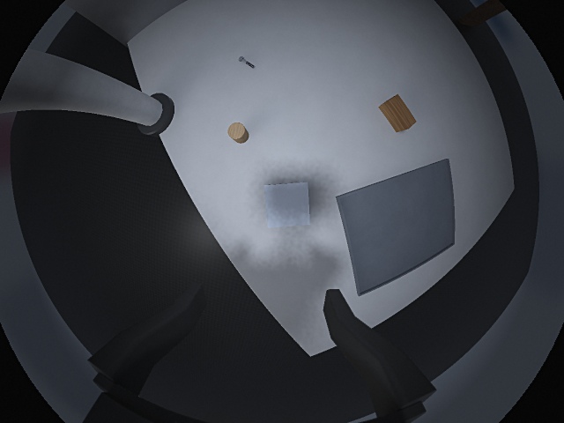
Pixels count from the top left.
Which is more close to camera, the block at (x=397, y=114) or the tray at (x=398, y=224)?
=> The block
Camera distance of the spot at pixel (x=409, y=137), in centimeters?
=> About 31.5 cm
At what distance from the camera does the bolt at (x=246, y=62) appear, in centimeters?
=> About 27.3 cm
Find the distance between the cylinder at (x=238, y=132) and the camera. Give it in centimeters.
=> About 26.8 cm
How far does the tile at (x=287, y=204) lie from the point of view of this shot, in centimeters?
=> About 33.1 cm
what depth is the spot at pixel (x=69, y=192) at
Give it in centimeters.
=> About 88.6 cm
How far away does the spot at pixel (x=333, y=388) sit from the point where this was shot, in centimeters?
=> About 137.6 cm
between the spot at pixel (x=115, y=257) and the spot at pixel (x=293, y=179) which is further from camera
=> The spot at pixel (x=115, y=257)
